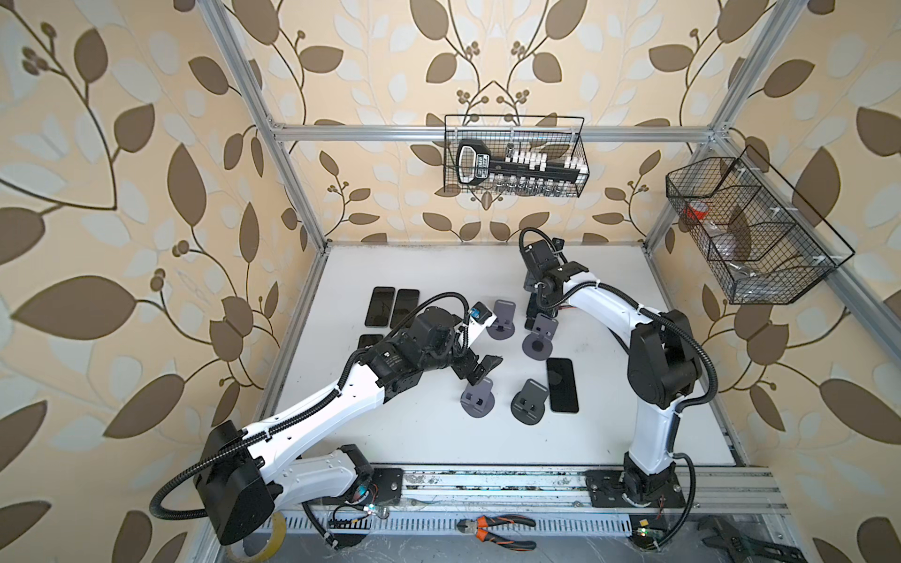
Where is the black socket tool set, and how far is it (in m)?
(476, 164), 0.862 m
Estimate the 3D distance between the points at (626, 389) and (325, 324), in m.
0.829
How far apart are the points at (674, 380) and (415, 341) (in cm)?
40.1
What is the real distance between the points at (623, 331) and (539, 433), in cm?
41.5
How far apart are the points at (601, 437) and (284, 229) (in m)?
1.062
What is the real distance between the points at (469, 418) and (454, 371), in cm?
24.2
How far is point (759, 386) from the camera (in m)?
0.809
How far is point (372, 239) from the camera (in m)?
1.254
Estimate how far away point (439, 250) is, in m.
1.222
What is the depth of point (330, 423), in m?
0.469
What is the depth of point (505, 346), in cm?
98.0
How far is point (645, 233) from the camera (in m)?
1.240
